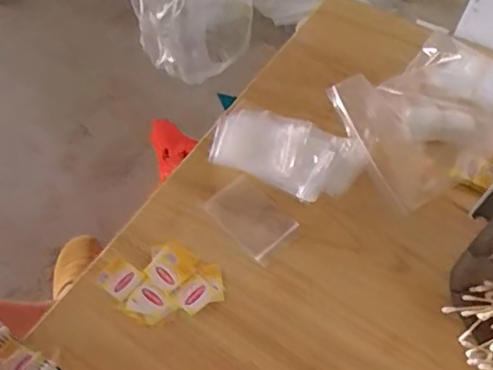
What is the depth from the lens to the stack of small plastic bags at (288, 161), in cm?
64.4
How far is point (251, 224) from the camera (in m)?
0.616
